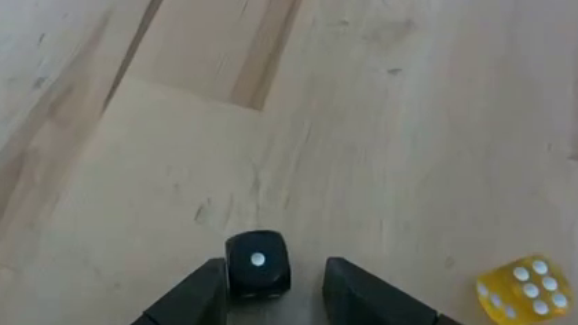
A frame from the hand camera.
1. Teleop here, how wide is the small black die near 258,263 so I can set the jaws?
My estimate is 1.4cm.
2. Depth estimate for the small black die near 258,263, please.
10.0cm, roughly.
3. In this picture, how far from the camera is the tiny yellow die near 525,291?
The camera is 9.8cm from the tiny yellow die near 525,291.
